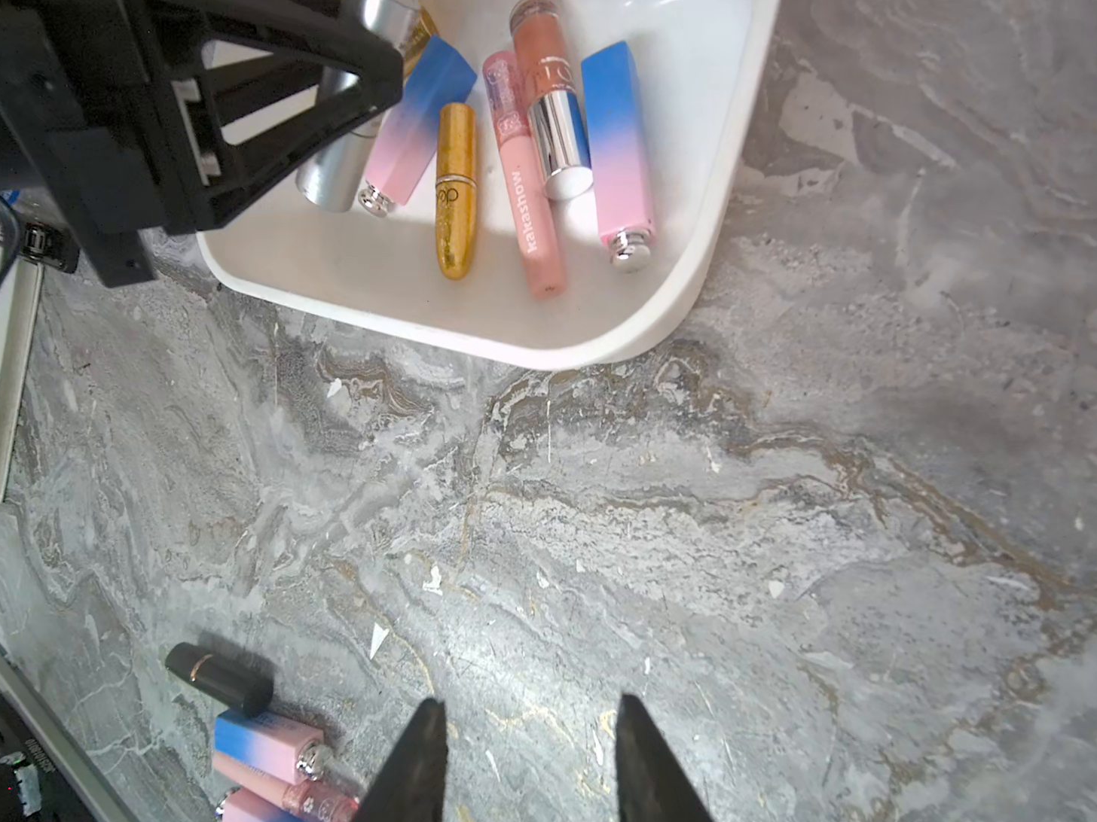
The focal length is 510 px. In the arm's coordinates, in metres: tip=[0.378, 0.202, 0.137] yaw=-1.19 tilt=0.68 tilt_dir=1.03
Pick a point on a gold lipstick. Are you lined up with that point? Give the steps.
Gold lipstick: pixel (459, 123)
Going straight down, the gripper lands at: (671, 592)
Error right in the picture ≈ -0.087 m
Error up in the picture ≈ 0.194 m
Picture right, in the arm's axes = (cos(yaw), sin(yaw)) = (cos(-1.19), sin(-1.19)) = (0.372, -0.928)
Picture up, in the arm's axes = (-sin(yaw), cos(yaw)) = (0.928, 0.372)
Move = error right · picture right + error up · picture up = -0.087 · (0.372, -0.928) + 0.194 · (0.928, 0.372) = (0.148, 0.153) m
Target = tip + move = (0.378, 0.202) + (0.148, 0.153) = (0.526, 0.355) m
Distance to move = √(0.148² + 0.153²) = 0.213 m
Lined up (within 0.02 m)? 0.213 ≥ 0.02, so no
